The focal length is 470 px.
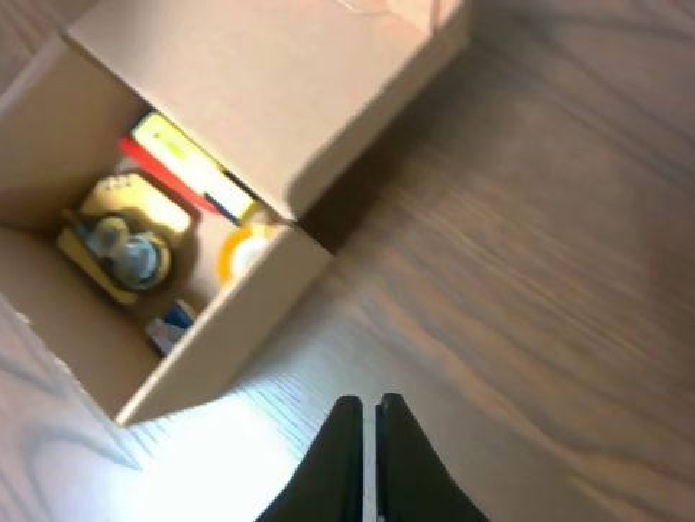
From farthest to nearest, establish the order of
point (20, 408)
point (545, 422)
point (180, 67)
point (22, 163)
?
point (20, 408), point (22, 163), point (545, 422), point (180, 67)

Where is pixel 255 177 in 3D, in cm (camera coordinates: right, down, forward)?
(-4.6, -4.2, 23.8)

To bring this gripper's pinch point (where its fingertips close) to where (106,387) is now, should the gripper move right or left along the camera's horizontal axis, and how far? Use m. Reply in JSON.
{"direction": "left", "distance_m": 0.131}

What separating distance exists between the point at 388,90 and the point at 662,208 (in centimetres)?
19.6

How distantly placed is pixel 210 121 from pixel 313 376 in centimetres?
17.4

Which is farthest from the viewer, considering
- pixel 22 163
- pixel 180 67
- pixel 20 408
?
pixel 20 408

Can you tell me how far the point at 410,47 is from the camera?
0.246 metres

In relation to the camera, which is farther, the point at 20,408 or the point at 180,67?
the point at 20,408

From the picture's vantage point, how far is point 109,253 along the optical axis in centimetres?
33.7

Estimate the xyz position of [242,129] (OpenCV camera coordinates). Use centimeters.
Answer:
(-5.5, -6.8, 24.7)

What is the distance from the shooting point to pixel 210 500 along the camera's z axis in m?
0.321

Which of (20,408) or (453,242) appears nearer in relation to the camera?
(453,242)

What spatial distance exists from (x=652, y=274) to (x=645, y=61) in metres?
0.145

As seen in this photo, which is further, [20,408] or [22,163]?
[20,408]

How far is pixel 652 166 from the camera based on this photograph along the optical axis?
29.6 cm

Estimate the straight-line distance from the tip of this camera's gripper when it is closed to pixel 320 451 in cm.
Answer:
2.5

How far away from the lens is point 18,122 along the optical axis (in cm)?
29.5

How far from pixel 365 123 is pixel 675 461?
0.264m

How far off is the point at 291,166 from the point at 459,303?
14.6 cm

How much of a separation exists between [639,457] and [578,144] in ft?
0.654

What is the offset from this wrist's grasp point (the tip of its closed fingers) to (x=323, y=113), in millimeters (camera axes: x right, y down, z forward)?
(-15, -110, 146)

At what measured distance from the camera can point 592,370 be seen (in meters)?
0.284

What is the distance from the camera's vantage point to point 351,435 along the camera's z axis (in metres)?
0.077

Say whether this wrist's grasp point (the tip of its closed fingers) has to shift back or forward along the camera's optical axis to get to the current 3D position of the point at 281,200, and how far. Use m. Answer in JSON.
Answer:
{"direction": "forward", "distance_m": 0.135}

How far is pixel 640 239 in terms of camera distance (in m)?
0.290

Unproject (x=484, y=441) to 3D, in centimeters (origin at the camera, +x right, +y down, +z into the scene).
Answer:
(8.6, 11.3, 29.1)

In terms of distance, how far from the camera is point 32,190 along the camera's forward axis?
33.8cm
